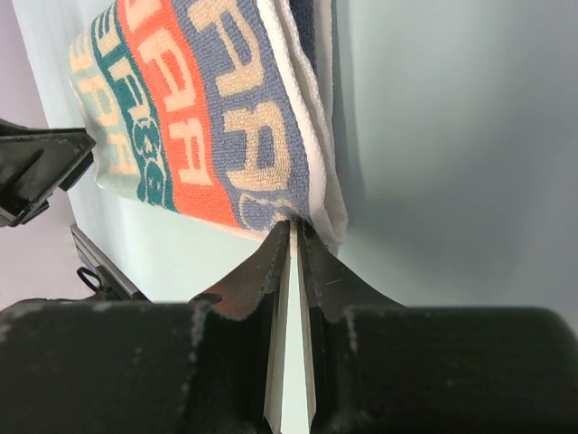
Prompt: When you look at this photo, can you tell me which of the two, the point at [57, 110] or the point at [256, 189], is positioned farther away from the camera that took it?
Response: the point at [57, 110]

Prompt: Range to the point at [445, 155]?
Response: ~4.7 inches

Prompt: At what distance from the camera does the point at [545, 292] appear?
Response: ~4.1 inches

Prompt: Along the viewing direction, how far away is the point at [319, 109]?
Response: ~5.6 inches

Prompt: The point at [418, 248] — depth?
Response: ~5.3 inches

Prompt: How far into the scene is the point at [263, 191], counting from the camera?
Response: ~6.9 inches

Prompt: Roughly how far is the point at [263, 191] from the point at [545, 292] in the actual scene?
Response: ~4.9 inches

